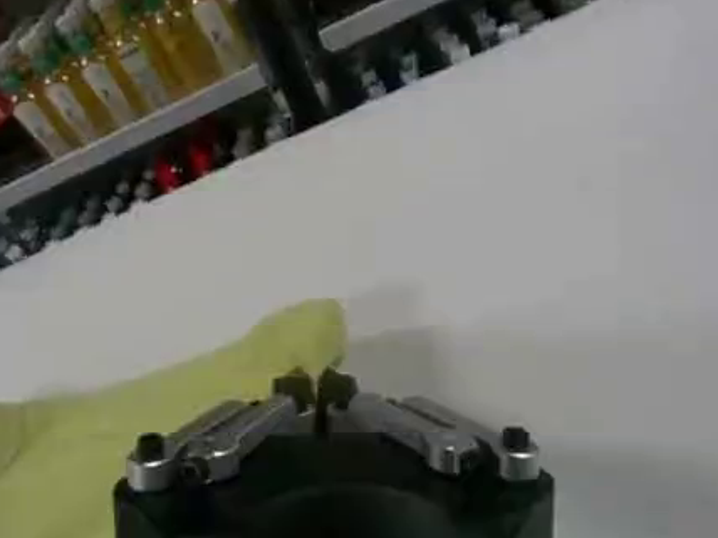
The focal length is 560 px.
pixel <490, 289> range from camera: 25.2 centimetres
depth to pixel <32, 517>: 24.4 centimetres
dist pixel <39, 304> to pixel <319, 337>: 26.8 centimetres
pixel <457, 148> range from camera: 34.8 centimetres
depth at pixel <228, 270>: 34.2 centimetres
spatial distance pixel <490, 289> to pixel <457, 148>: 12.7 centimetres
